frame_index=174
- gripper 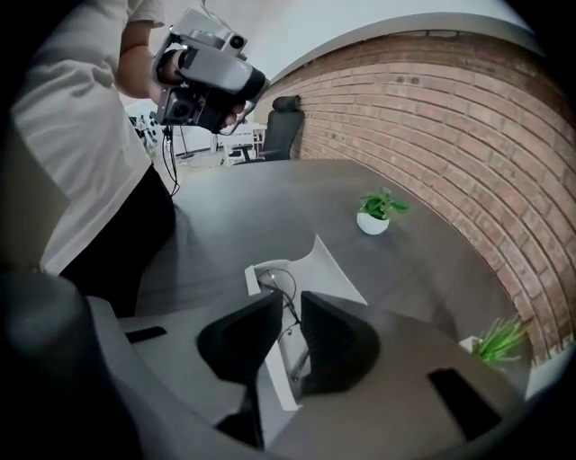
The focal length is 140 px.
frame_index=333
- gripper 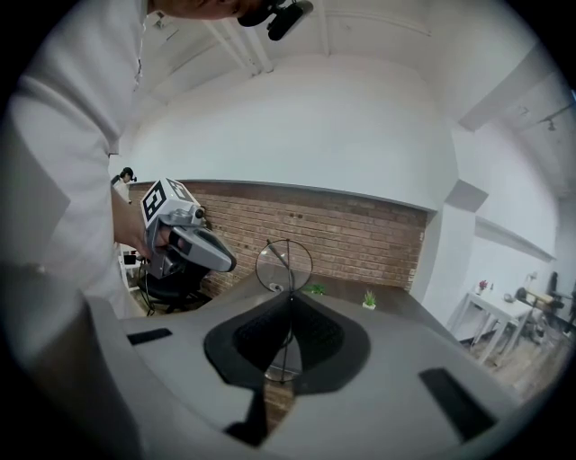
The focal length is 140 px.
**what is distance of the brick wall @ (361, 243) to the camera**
approximately 0.978 m

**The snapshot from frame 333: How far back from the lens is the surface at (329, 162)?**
approximately 0.894 m

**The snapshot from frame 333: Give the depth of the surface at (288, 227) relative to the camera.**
approximately 1.128 m

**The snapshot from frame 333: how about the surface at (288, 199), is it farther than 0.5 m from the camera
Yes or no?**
yes

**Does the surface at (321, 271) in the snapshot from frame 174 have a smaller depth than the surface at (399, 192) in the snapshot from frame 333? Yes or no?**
yes

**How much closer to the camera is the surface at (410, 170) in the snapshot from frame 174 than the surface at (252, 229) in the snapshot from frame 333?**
0.806 m

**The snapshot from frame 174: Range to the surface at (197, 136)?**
approximately 2.782 m

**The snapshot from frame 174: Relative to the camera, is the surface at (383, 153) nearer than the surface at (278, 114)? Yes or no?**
yes

